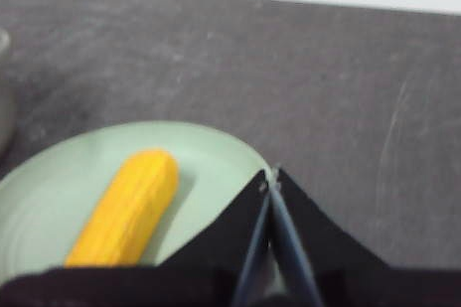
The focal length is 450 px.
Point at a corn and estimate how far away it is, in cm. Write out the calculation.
Pixel: (116, 233)
Endpoints: (99, 199), (153, 230)
Size in the image = √((153 - 99)² + (230 - 199)²) = 62 px
Actual size ≈ 4.0 cm
Depth = focal length · actual size / size in the image = 450 · 4.0 / 62 = 29.0 cm
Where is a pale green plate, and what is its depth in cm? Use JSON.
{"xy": [26, 225], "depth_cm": 31.3}
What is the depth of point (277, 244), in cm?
11.0
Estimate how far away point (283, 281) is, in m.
0.101
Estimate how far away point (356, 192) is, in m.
0.360
